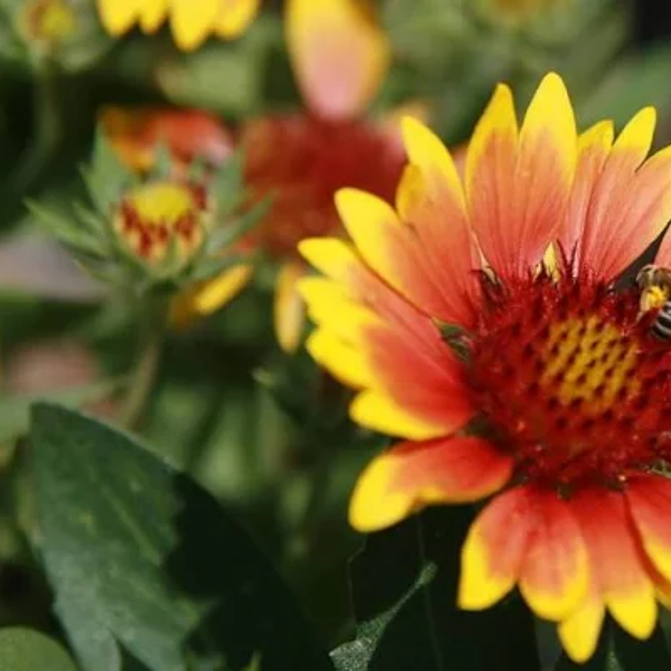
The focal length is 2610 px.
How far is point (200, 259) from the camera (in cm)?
31.3
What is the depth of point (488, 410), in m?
0.28
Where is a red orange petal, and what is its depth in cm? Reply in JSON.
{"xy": [535, 183], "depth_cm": 28.3}
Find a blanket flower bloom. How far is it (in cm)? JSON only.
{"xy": [591, 366], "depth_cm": 28.6}
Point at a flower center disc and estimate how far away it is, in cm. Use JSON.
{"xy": [577, 381], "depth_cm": 28.4}
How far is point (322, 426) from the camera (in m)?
0.30
